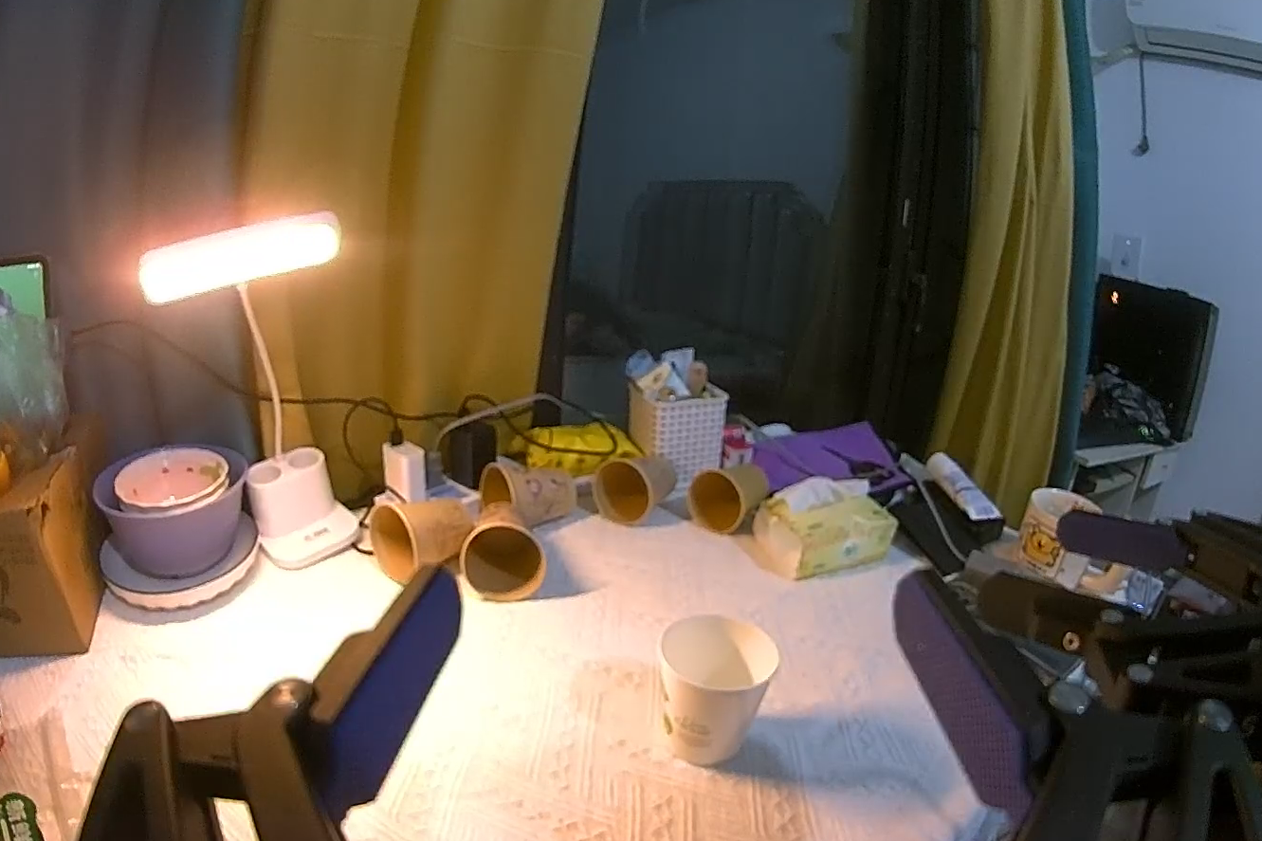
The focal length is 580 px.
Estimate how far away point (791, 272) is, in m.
1.154
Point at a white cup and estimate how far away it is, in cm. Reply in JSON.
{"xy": [716, 664], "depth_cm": 35.3}
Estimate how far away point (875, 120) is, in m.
1.151
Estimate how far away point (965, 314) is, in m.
1.098
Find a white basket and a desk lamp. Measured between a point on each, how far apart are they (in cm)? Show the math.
White basket: pixel (685, 432), depth: about 69.6 cm
Desk lamp: pixel (300, 522), depth: about 48.1 cm
Difference in the image plane: about 39.2 cm
Depth difference = 69.6 - 48.1 = 21.5 cm
Distance = sqrt(difference in the image plane^2 + depth difference^2) = sqrt(39.2^2 + 21.5^2) = 44.7 cm
